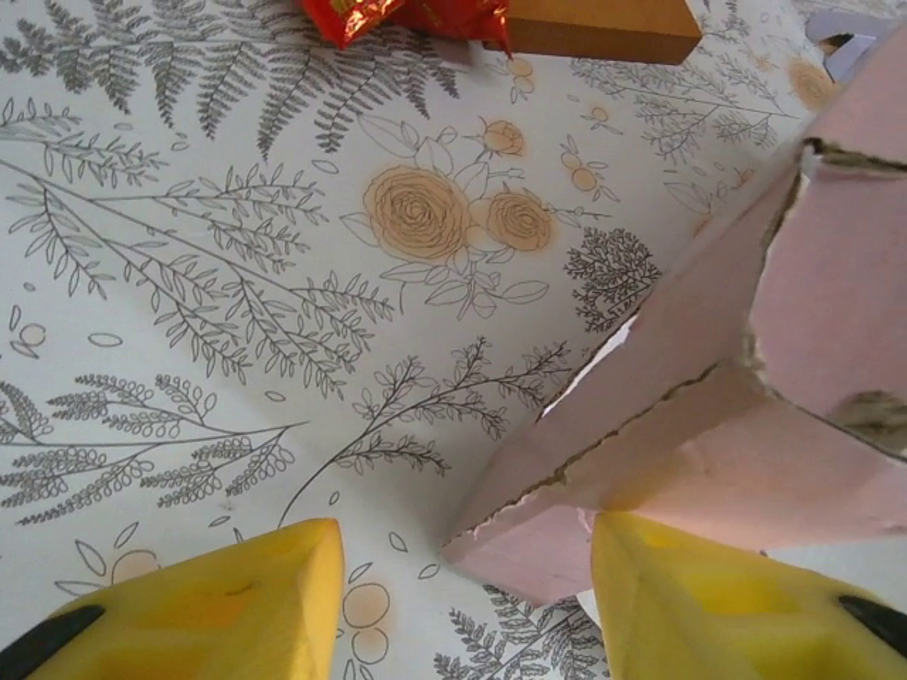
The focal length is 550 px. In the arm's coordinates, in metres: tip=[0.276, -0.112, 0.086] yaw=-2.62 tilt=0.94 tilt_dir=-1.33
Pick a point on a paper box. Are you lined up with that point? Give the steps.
Paper box: pixel (741, 421)
Going straight down, the gripper lands at: (377, 563)
Gap right in the picture ≈ 0.020 m
Gap up in the picture ≈ 0.011 m
Picture right, in the arm's axes = (cos(yaw), sin(yaw)) = (cos(-2.62), sin(-2.62)) = (-0.867, -0.498)
Picture up, in the arm's axes = (-sin(yaw), cos(yaw)) = (0.498, -0.867)
Move = gap right · picture right + gap up · picture up = 0.020 · (-0.867, -0.498) + 0.011 · (0.498, -0.867) = (-0.012, -0.019) m
Goal = tip + move = (0.276, -0.112) + (-0.012, -0.019) = (0.264, -0.131) m
Length of the move = √((-0.012)² + (-0.019)²) = 0.022 m
Lined up (within 0.02 m)? 0.022 ≥ 0.02, so no
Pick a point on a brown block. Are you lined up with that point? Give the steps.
Brown block: pixel (654, 31)
Going straight down, the gripper lands at: (377, 563)
Gap right in the picture ≈ 0.115 m
Gap up in the picture ≈ 0.238 m
Picture right, in the arm's axes = (cos(yaw), sin(yaw)) = (cos(-2.62), sin(-2.62)) = (-0.867, -0.498)
Picture up, in the arm's axes = (-sin(yaw), cos(yaw)) = (0.498, -0.867)
Move = gap right · picture right + gap up · picture up = 0.115 · (-0.867, -0.498) + 0.238 · (0.498, -0.867) = (0.019, -0.264) m
Goal = tip + move = (0.276, -0.112) + (0.019, -0.264) = (0.295, -0.376) m
Length of the move = √(0.019² + (-0.264)²) = 0.265 m
Lined up (within 0.02 m)? 0.265 ≥ 0.02, so no
